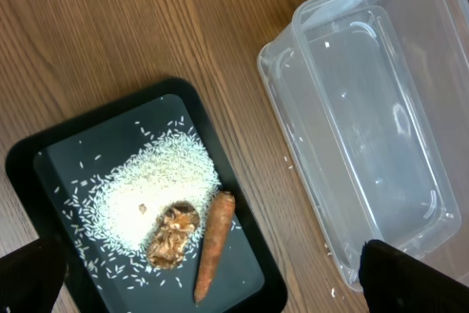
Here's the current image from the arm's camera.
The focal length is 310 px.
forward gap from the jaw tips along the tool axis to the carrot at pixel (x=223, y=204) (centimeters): 19.3
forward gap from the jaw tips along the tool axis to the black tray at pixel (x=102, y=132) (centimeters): 22.3
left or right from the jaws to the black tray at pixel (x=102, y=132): left
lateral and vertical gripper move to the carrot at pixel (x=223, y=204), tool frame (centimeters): right 0.9, down 12.9
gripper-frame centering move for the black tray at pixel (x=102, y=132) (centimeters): left 11.7, down 6.0
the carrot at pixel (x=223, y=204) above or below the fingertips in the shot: above
